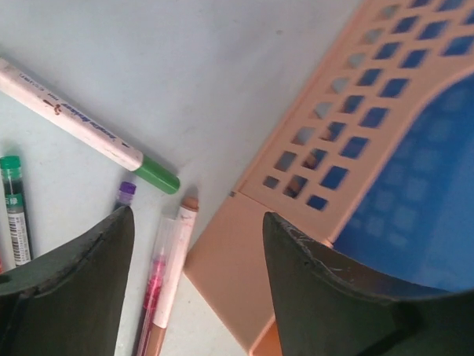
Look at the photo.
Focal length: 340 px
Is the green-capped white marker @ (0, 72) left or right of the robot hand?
left
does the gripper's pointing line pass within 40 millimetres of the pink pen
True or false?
False
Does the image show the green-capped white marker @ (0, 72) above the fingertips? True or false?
True
